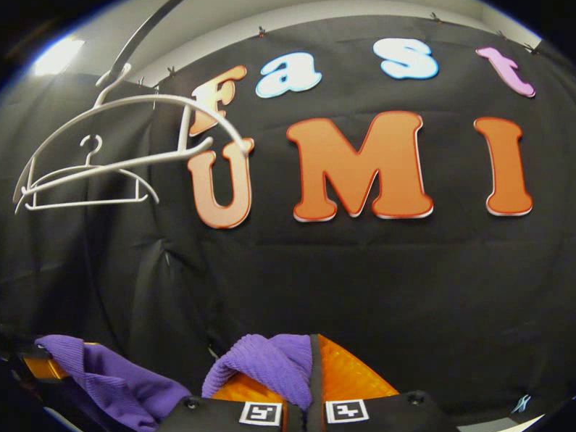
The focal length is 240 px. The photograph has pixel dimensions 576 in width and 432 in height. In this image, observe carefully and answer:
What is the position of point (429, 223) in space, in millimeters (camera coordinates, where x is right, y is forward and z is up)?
(352, 506, -14)

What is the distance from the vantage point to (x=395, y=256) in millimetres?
545

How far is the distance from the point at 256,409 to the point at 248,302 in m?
0.768

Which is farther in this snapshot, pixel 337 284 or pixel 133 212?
pixel 133 212

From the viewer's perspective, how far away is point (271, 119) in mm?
692

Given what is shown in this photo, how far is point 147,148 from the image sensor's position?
3.128ft

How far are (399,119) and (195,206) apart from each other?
0.790 m

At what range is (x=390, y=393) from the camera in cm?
6.2

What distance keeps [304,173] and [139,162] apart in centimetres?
49.8

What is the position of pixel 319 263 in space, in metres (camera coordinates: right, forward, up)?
(0.089, 0.636, -0.151)

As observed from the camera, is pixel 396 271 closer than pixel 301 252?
Yes

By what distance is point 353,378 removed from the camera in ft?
0.258

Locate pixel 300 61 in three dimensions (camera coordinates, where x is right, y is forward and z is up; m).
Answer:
(0.033, 0.649, 0.619)

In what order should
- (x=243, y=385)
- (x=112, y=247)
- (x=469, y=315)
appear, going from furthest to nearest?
1. (x=112, y=247)
2. (x=469, y=315)
3. (x=243, y=385)

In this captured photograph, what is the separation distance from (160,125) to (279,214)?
32.37 inches

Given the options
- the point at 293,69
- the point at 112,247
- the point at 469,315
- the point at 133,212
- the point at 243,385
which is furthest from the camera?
the point at 133,212

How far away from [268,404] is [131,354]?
3.331ft

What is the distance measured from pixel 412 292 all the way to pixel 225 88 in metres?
1.035

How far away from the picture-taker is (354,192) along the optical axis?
586 mm

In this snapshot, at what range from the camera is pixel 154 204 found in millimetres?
960

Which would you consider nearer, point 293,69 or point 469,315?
point 469,315

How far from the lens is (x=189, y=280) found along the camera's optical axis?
95.4 centimetres

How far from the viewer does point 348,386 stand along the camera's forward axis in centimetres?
7.2
